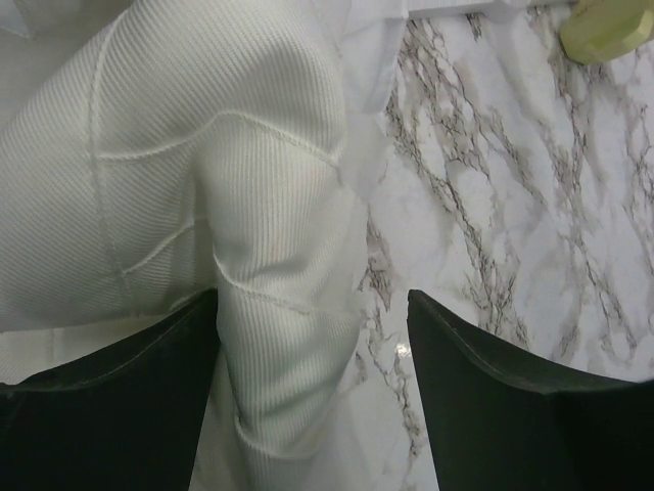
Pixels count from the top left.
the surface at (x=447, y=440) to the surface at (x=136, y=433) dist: 7cm
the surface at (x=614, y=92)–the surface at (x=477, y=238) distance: 29cm
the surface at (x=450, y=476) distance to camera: 10cm
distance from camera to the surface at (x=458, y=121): 42cm
